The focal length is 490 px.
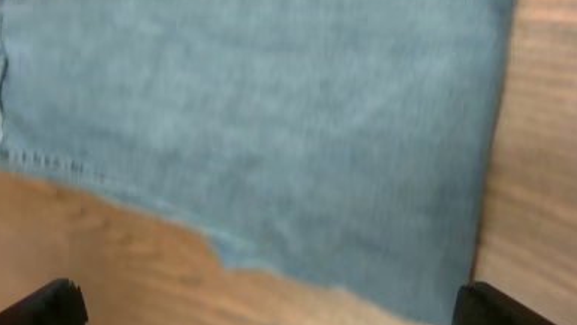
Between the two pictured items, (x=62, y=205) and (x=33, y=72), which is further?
(x=62, y=205)

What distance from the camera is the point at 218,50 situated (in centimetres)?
36.8

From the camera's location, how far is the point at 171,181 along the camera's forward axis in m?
0.403

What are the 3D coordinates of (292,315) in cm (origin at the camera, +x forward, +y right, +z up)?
(36.6, 0.2, -11.1)

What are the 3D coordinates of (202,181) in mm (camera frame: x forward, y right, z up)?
(389, -69, -15)

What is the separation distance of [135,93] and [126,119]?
2.5 centimetres

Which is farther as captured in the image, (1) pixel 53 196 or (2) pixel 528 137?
(1) pixel 53 196

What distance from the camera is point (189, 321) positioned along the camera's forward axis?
16.21 inches

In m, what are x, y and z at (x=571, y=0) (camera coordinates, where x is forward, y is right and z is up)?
(0.264, 0.154, 0.088)

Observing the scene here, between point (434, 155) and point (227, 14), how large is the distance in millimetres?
182

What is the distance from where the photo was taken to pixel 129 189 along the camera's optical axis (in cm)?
42.5

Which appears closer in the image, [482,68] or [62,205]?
[482,68]

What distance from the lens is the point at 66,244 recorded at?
0.474m

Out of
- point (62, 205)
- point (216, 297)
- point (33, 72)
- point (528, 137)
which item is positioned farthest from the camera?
point (62, 205)

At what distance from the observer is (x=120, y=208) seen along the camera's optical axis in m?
0.435

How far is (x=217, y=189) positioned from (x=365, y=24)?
0.168m

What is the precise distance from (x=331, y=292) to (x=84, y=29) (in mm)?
293

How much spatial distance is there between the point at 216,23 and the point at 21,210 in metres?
0.307

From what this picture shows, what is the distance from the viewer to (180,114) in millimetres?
390

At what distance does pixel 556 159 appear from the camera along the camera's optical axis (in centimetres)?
27.7

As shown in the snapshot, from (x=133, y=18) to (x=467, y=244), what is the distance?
30.0cm

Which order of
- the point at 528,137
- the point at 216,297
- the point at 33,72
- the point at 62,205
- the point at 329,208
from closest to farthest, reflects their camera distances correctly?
the point at 528,137 < the point at 329,208 < the point at 216,297 < the point at 33,72 < the point at 62,205

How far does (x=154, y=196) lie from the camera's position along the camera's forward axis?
0.414 m
